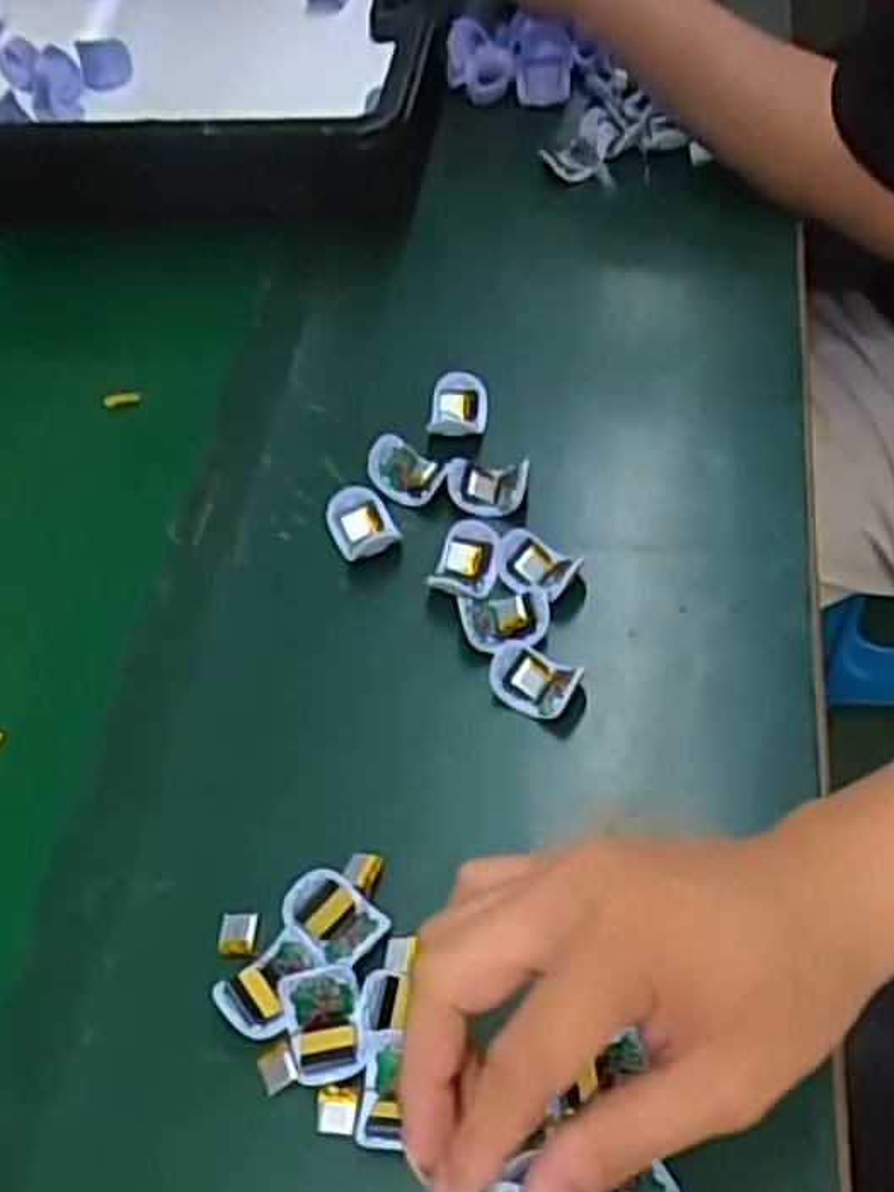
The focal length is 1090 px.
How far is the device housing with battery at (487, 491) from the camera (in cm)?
57.9
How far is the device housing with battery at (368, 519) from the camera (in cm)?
56.9
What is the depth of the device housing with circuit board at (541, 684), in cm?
51.1
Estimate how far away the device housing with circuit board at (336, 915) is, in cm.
44.6
